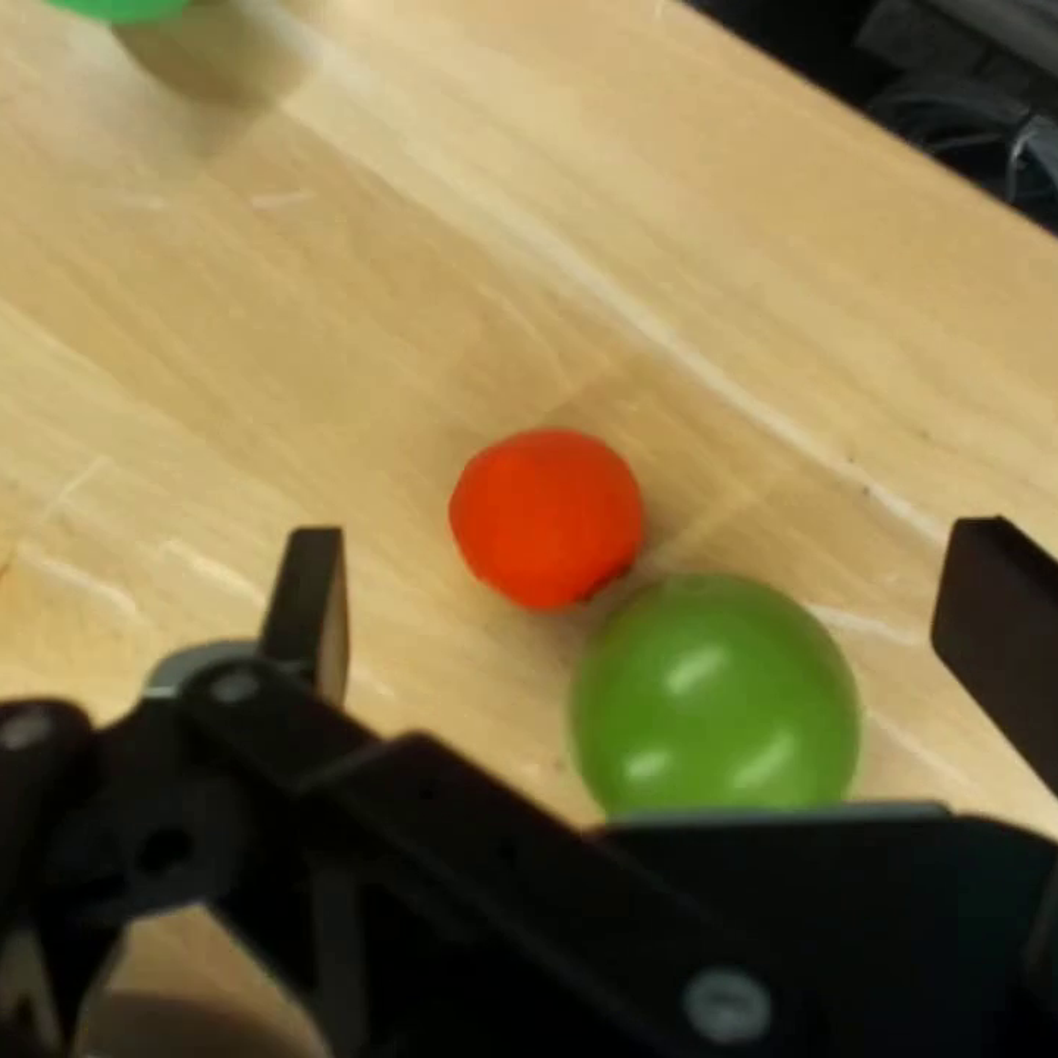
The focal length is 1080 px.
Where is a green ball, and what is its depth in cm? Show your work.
Pixel: (713, 685)
Opposite edges: (572, 699), (854, 687)
Apparent span = √((854 − 572)² + (699 − 687)²) = 282 px
Actual span ≈ 6.0 cm
Distance = focal length × actual span / apparent span = 1080 × 6.0 / 282 = 23.0 cm
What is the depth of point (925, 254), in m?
0.261
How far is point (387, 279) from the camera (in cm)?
28.5
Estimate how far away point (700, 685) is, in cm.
22.5
